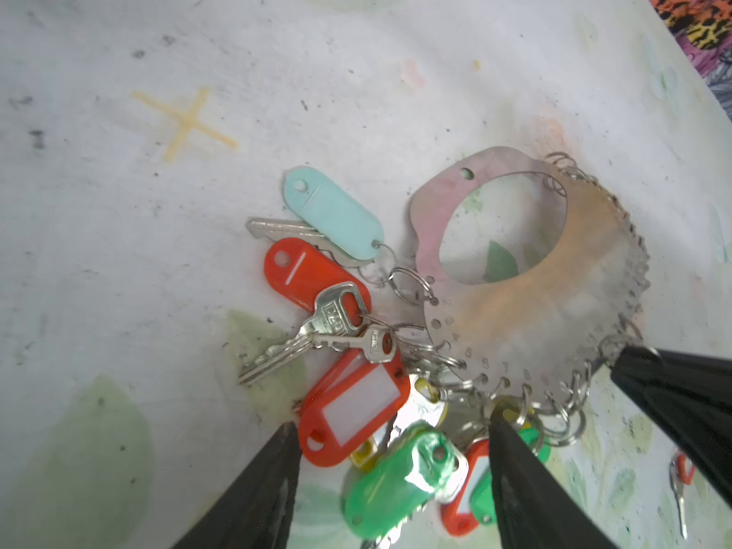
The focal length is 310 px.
Prompt: Is it untrue that the red tag @ (302, 271) is not left of the yellow cross?
Response: no

Prompt: For a person standing opposite the camera and facing it, which side of the red tag @ (302, 271) is the yellow cross on from their point of view, right or left?
Response: right

